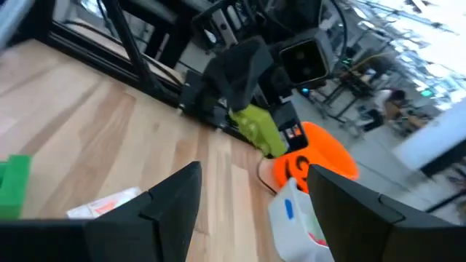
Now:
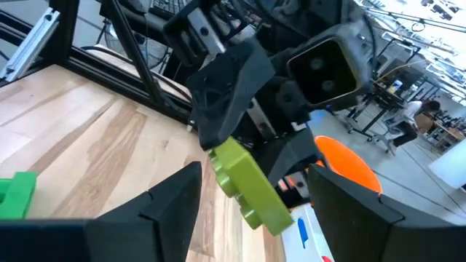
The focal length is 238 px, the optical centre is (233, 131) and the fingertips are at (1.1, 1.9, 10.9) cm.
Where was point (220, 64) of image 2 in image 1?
[236, 52]
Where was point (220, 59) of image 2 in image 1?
[235, 48]
